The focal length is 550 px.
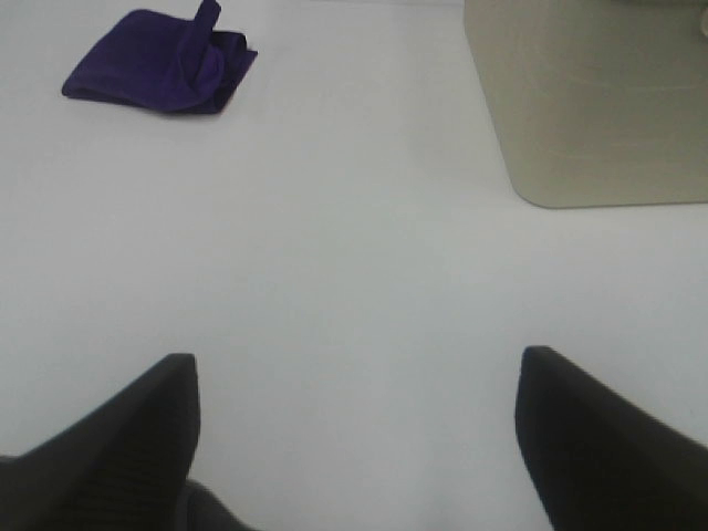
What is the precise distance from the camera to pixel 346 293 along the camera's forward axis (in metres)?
0.429

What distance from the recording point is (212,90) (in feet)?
1.819

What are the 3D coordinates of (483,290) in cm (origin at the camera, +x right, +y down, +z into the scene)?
(10.0, 3.4, 42.9)

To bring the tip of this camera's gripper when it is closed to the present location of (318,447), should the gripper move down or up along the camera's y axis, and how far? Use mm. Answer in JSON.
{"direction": "down", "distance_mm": 98}

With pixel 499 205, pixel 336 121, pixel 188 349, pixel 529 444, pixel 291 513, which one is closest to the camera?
pixel 529 444

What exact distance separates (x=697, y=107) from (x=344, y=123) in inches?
11.70

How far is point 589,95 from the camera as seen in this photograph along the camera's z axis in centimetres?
38.4

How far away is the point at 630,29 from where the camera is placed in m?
0.341

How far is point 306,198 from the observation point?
0.489 meters

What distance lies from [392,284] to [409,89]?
24.7 cm

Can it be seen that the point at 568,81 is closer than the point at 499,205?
Yes

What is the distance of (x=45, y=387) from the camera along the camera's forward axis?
0.384m

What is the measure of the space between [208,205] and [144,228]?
0.184 feet

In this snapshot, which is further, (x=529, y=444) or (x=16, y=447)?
(x=16, y=447)

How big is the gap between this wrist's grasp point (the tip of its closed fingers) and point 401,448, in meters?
0.258

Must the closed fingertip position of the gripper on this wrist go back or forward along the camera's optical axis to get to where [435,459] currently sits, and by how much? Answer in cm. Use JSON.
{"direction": "forward", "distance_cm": 23.2}

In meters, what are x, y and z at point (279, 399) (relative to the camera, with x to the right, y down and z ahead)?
(-0.051, 0.104, 0.377)

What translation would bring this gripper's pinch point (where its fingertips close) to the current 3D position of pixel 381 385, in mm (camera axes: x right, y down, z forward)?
(18, 65, 262)

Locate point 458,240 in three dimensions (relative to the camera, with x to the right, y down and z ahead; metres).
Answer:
(0.087, -0.005, 0.459)

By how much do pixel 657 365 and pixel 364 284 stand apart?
21.5 cm

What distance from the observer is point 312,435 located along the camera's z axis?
0.362 metres

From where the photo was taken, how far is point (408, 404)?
374mm

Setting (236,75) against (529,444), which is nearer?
(529,444)

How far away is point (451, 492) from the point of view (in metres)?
0.341

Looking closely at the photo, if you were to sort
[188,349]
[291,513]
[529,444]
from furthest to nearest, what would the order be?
[188,349] → [291,513] → [529,444]

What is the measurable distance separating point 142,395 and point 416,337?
32.2 cm

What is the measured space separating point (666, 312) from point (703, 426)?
0.086 metres
